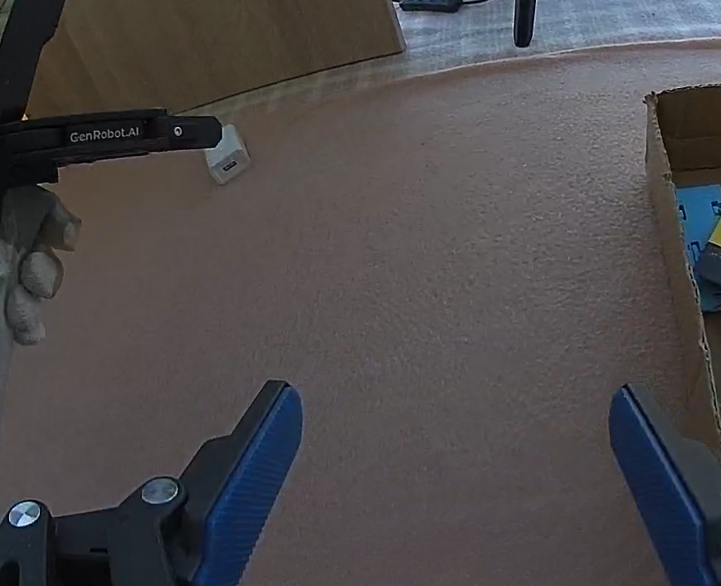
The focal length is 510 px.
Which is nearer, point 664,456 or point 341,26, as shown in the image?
point 664,456

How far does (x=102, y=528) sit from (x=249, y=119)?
1.503ft

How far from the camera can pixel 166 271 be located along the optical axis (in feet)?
1.35

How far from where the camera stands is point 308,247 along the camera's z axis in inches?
14.04

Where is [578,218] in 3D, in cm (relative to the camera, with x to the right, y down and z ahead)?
(12.9, -4.4, 28.3)

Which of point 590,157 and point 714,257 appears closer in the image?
point 714,257

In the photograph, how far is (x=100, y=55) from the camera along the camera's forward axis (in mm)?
507

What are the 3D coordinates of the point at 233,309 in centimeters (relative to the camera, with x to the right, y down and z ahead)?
(-9.0, 1.2, 35.7)

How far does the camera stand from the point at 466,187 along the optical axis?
0.33 metres

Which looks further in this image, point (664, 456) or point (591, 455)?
point (591, 455)

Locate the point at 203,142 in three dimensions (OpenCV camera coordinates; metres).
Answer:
(-0.090, -0.082, 0.271)

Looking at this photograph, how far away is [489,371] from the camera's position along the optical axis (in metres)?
0.26

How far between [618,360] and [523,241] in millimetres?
93

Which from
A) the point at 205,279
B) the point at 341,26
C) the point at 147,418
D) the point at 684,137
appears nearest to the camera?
the point at 684,137

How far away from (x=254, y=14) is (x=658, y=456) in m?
0.50

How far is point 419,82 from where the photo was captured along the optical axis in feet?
1.32

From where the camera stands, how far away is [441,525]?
0.759 feet

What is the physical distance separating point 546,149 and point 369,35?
8.73 inches

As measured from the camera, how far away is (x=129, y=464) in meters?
0.33

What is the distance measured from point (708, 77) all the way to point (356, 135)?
0.925ft

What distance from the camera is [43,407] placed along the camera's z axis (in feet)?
1.31

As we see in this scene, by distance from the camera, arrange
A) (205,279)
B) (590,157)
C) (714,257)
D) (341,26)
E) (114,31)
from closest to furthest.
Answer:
1. (714,257)
2. (590,157)
3. (205,279)
4. (341,26)
5. (114,31)

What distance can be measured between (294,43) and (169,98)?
179 mm
